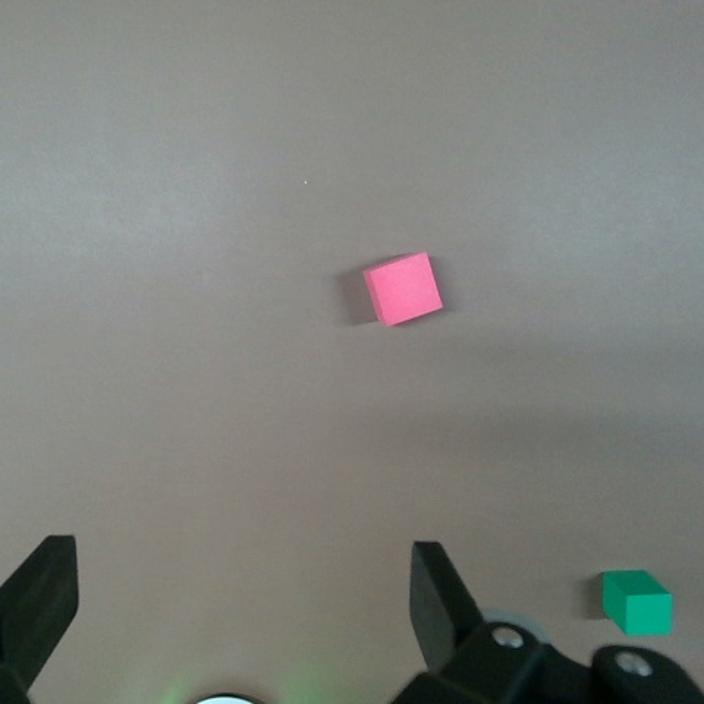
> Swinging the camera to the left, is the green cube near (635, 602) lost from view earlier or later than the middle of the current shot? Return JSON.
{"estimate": "earlier"}
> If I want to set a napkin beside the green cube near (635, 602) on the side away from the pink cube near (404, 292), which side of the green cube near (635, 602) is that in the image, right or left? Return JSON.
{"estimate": "right"}
